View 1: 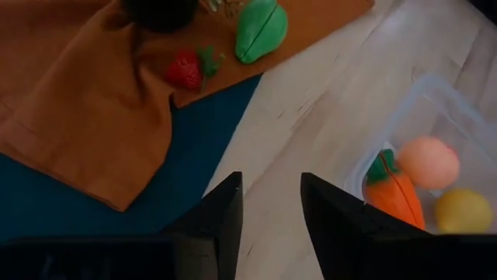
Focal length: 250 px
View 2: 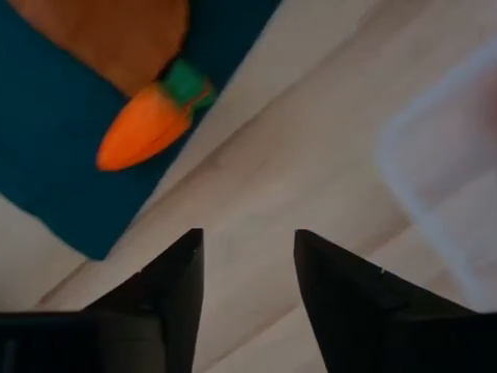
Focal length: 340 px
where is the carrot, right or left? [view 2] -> left
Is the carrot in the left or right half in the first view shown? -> right
